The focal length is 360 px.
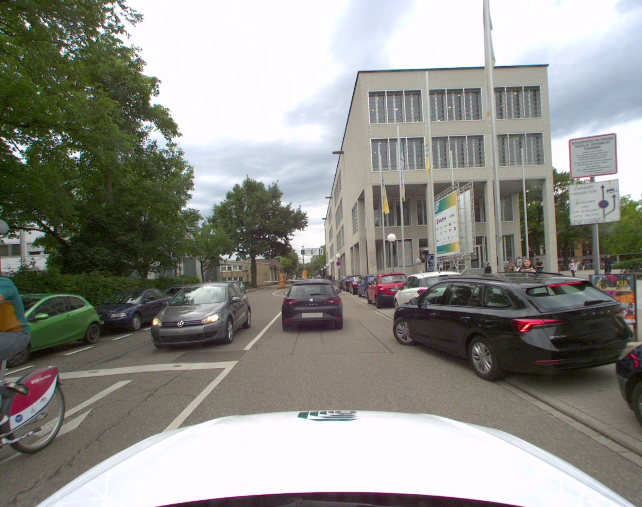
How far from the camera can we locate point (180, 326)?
25.0 feet

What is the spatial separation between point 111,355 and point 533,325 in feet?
25.6

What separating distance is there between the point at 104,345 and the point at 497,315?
29.6 feet

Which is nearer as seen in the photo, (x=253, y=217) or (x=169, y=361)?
(x=169, y=361)

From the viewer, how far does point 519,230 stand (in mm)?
37269

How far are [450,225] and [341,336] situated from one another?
38.2 ft

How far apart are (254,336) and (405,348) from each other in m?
3.78

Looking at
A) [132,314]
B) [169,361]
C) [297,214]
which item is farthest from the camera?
[297,214]

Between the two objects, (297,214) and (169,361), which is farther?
(297,214)

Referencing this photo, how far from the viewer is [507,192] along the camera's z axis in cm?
3723

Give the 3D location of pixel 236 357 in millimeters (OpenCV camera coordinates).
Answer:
(-1603, 1942, 6634)

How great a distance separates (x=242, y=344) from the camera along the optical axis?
7.80 m

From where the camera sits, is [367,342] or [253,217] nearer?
[367,342]

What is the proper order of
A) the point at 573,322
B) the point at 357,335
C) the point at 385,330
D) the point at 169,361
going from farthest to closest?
the point at 385,330
the point at 357,335
the point at 169,361
the point at 573,322

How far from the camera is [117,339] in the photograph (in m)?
9.85

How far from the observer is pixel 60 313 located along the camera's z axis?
28.7 feet

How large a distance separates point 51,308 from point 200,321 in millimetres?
5271

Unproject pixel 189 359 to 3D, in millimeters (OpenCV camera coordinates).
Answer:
(-2479, 1982, 6626)

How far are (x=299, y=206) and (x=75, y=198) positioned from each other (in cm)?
4234

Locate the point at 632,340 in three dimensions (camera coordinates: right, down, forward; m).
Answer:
(2.97, 0.82, 3.36)

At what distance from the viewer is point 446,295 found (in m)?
6.14

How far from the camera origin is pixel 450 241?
59.3 feet

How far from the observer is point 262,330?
394 inches
